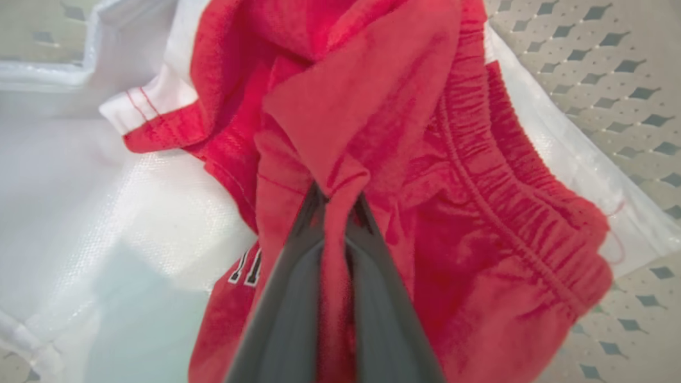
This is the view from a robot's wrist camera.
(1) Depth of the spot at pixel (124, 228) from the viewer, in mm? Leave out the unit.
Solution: 140
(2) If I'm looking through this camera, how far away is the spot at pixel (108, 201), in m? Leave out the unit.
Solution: 0.135
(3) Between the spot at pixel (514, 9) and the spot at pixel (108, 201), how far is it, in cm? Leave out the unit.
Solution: 20.5
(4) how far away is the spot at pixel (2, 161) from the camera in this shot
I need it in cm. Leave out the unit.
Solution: 9.5
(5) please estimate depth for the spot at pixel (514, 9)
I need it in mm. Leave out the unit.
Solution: 141
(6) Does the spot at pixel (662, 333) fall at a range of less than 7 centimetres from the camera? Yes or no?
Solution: no
